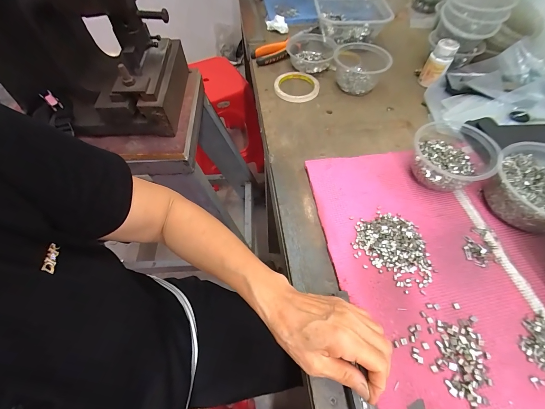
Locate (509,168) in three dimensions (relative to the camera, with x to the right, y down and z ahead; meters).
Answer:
(0.343, -0.052, 0.365)

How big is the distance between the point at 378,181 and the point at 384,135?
0.123 m

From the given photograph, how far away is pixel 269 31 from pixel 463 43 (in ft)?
1.470

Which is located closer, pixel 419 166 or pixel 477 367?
pixel 477 367

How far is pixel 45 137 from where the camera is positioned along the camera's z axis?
8.18 inches

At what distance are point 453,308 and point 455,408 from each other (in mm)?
102

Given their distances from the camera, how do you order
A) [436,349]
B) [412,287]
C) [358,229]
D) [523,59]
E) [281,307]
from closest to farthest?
1. [281,307]
2. [436,349]
3. [412,287]
4. [358,229]
5. [523,59]

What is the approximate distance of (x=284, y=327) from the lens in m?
0.249

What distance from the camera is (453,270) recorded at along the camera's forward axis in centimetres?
33.9

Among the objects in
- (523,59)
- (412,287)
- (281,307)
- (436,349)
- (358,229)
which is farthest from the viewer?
(523,59)

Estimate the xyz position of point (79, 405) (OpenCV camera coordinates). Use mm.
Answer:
(-157, 164, 206)

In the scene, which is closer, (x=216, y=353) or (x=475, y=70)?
(x=216, y=353)

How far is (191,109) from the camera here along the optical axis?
57.3 cm

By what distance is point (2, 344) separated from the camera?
0.155 meters

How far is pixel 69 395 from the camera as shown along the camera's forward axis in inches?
7.80

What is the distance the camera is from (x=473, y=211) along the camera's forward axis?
1.259ft

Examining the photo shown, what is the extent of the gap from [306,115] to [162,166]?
0.319 metres

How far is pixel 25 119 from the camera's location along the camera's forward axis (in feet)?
0.647

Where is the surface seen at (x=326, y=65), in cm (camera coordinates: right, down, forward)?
(12.1, -31.0, 56.3)

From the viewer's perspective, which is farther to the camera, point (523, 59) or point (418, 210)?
point (523, 59)

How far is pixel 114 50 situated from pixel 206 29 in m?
0.817

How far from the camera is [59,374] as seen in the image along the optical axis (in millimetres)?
190

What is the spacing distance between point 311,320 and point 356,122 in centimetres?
39.6
